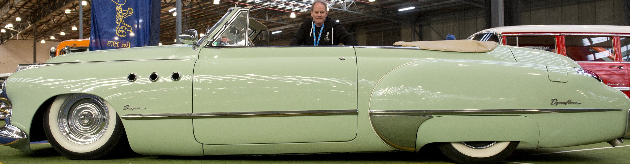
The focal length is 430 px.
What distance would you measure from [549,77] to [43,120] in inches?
137

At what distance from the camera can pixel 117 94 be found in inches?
112

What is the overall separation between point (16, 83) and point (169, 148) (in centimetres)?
116

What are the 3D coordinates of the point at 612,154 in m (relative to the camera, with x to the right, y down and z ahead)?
(2.47, 0.60, 3.53)

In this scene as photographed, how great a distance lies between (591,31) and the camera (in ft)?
17.3

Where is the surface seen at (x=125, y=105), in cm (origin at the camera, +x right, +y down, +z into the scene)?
(-126, 16, 284)

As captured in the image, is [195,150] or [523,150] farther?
[523,150]

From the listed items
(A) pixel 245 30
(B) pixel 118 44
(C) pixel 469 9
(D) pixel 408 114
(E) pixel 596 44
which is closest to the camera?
(D) pixel 408 114

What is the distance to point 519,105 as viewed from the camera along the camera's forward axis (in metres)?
2.76

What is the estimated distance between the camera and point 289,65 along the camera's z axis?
112 inches

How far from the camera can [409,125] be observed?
9.11 ft

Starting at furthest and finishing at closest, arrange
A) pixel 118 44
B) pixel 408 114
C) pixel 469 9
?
pixel 469 9
pixel 118 44
pixel 408 114

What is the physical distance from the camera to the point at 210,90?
2.80 meters

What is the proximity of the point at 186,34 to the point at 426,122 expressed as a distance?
173 cm

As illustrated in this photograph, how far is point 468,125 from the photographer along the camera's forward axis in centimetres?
278

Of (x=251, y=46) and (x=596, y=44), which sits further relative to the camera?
(x=596, y=44)

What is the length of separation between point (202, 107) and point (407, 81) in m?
1.35

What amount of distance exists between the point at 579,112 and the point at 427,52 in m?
1.04

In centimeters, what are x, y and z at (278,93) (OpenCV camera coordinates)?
(-24, 7, 278)

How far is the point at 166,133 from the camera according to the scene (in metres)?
2.85

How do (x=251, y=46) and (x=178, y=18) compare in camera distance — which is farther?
(x=178, y=18)

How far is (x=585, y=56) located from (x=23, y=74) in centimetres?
587

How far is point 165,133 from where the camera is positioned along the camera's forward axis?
9.34 feet
